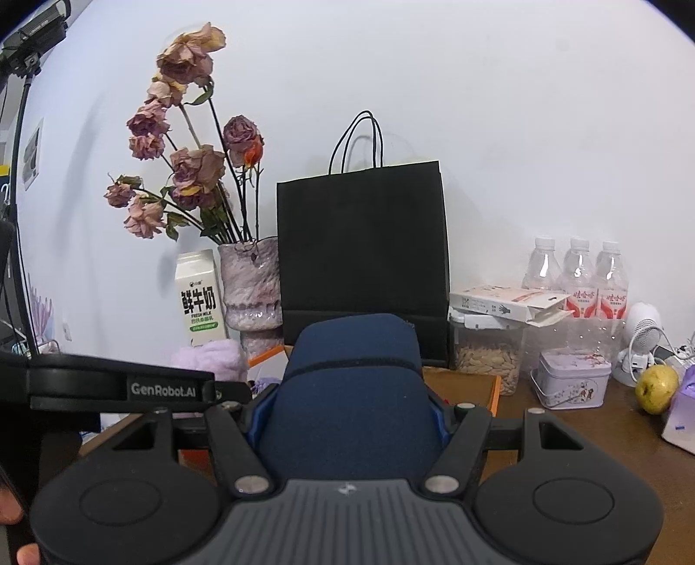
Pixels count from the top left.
> How far back from the lens is the lilac tin located at (573, 383) in millimeters? A rough figure will do. Reply in plain English.
The camera sees the lilac tin located at (573, 383) at a depth of 346 mm.
> In terms of distance to the camera, which is greater: the navy blue zip case located at (352, 391) or the surface at (491, 172)? Reply in plain English.
Between the navy blue zip case located at (352, 391) and the surface at (491, 172), the object deeper in the scene is the surface at (491, 172).
> Please estimate how far the lilac tin located at (573, 383) lies from the navy blue zip case located at (352, 391). Measure in millimeters. A rough figure will do. Reply in plain English.
The estimated distance from the navy blue zip case located at (352, 391) to the lilac tin located at (573, 383) is 388 mm.
> In this picture, how far from the camera is the surface at (585, 155) in millimeters? A rough figure will do. Reply in plain English.
Relative to the camera, the surface at (585, 155) sits at a depth of 368 mm.
